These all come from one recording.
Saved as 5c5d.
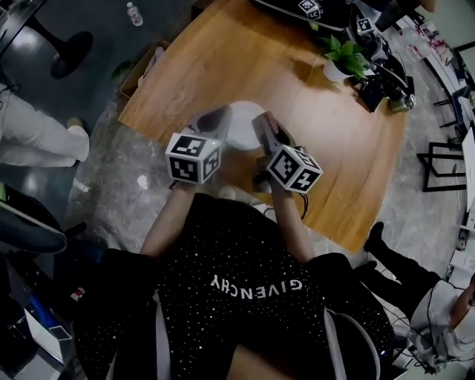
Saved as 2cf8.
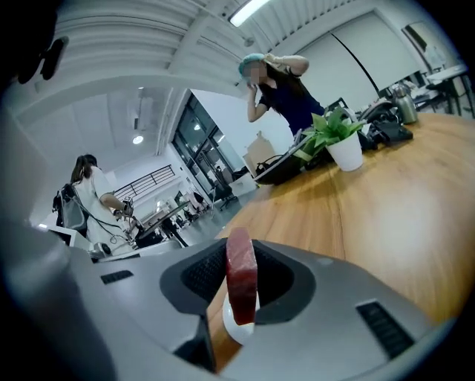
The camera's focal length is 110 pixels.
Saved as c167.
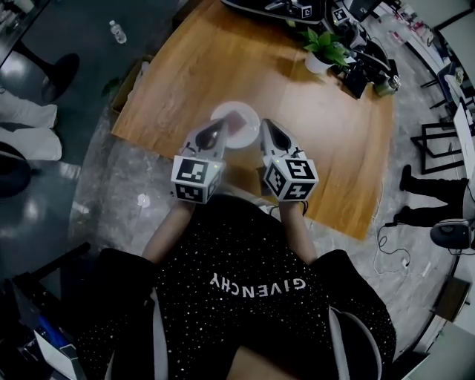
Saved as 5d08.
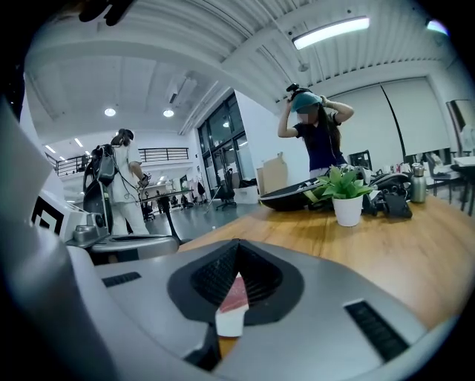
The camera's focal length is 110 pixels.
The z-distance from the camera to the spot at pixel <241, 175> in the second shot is 3.5 metres.
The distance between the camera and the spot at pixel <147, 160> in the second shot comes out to 4.8 metres.
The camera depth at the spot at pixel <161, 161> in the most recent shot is 4.9 metres.
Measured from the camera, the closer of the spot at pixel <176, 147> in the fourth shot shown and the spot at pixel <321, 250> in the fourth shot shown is the spot at pixel <321, 250> in the fourth shot shown.
